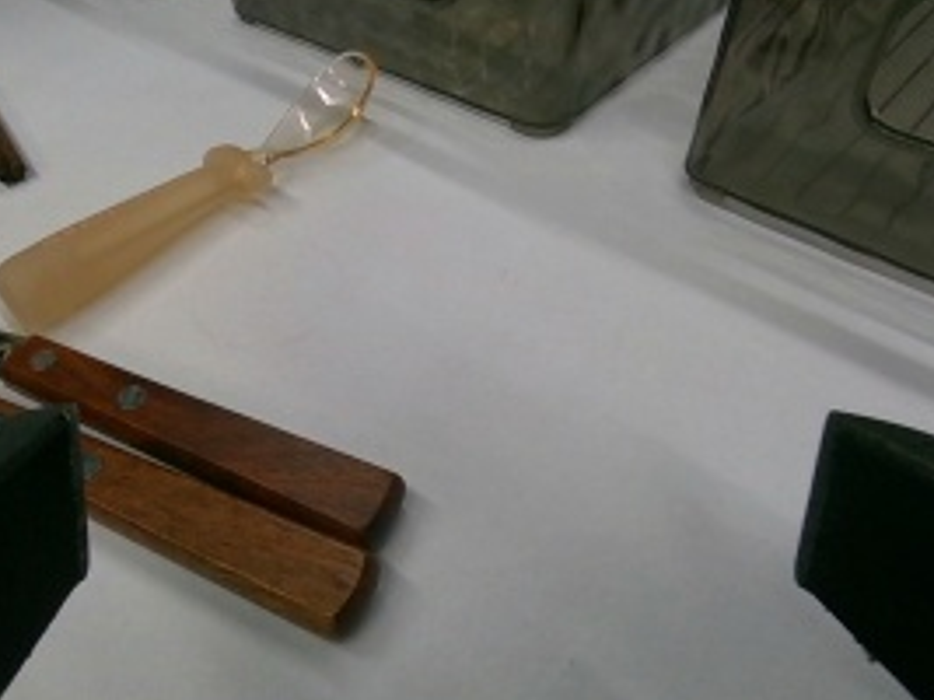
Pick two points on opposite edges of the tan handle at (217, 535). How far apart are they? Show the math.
True size ≈ 1.4 cm
Endpoints: (202, 572), (233, 498)
Size in the image = √((233 − 202)² + (572 − 498)²) = 80 px
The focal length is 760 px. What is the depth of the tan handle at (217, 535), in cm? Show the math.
Depth = focal length × true size ÷ size in the image = 760 × 1.4 ÷ 80 = 13.3 cm
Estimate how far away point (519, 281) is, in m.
0.185
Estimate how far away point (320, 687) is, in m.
0.128
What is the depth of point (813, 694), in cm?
11.9
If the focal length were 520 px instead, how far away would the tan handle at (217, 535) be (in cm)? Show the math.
Depth = focal length × true size ÷ size in the image = 520 × 1.4 ÷ 80 = 9.1 cm
